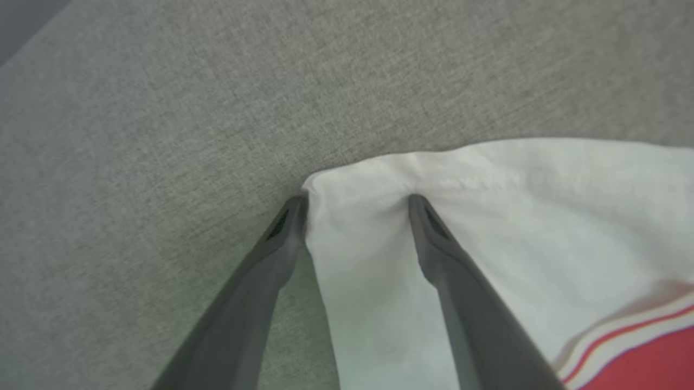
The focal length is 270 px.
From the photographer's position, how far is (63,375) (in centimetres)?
11.3

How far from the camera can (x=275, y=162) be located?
0.332 ft

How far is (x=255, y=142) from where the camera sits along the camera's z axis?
0.10 m

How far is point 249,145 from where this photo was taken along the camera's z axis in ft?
0.33

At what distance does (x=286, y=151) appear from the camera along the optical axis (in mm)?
101
